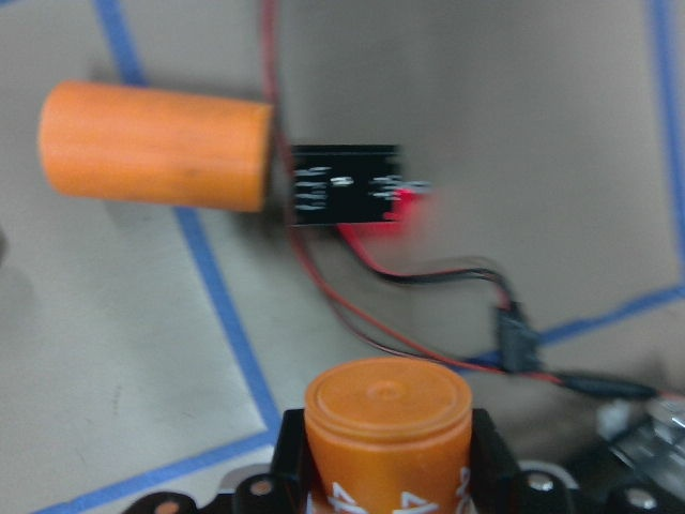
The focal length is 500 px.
**Question:** The plain orange cylinder at x=126, y=144 — how wide is it in reality? Round it.
**Answer:** About 0.04 metres

**Question:** Quick question, how long is the plain orange cylinder at x=126, y=144? Round it.
**Answer:** About 0.08 metres

